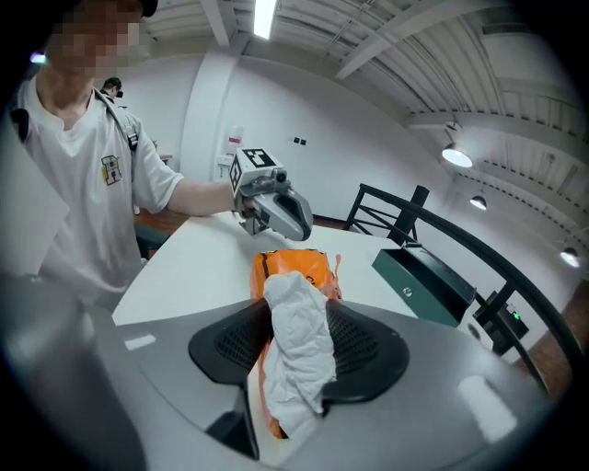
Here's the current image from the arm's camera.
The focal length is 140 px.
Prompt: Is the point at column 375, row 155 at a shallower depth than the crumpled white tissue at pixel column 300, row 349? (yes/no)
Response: No.

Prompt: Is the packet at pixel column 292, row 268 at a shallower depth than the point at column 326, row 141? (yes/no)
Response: Yes.

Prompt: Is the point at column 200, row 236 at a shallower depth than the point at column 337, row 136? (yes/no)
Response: Yes.

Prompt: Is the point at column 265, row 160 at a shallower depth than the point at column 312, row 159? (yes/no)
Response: Yes.

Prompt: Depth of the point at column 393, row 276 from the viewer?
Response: About 258 millimeters.

